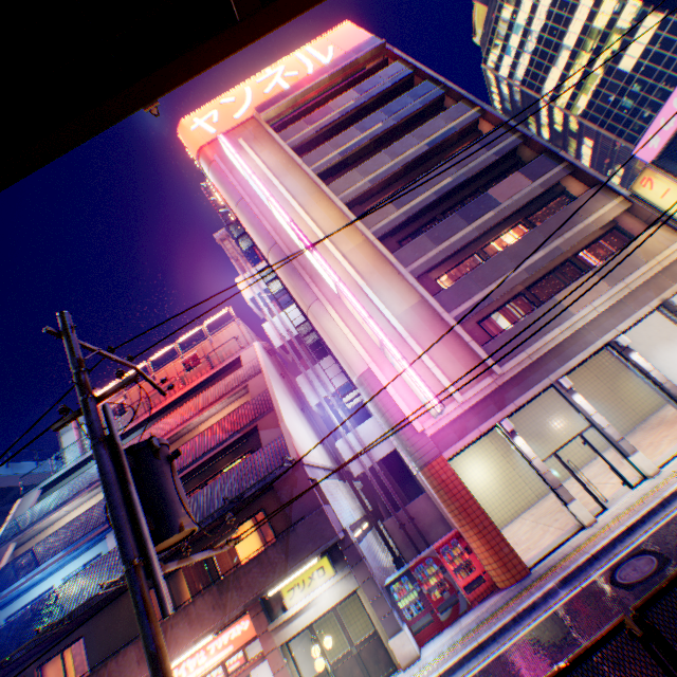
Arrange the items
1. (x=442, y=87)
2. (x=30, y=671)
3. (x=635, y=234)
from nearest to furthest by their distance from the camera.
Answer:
(x=30, y=671)
(x=635, y=234)
(x=442, y=87)

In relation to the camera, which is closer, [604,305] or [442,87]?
[604,305]

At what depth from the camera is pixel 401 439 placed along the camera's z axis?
13.9 meters

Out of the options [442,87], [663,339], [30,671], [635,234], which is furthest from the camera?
[442,87]

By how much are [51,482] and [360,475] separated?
64.9 feet

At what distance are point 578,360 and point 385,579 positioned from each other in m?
11.9

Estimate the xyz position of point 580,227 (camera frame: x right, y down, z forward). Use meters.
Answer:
(11.16, -5.10, 15.62)

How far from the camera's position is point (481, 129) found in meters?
20.7

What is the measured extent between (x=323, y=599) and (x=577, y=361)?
13209 millimetres

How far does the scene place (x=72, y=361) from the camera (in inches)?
224

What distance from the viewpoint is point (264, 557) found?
12.1 metres

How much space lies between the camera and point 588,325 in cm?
1405

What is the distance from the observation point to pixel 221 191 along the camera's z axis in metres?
22.2

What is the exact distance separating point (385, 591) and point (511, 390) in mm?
8922

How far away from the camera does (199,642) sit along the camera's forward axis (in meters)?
11.8

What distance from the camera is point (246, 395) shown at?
20469 mm

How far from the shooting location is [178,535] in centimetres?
528

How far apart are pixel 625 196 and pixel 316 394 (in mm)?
18058

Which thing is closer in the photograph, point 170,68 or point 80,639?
point 170,68

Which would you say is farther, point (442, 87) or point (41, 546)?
point (442, 87)

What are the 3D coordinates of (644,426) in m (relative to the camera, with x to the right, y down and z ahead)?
(15.73, 4.54, 17.39)

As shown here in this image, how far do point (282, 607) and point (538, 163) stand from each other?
23111mm

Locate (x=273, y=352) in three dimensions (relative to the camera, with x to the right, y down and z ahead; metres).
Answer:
(-4.56, 1.00, 23.73)
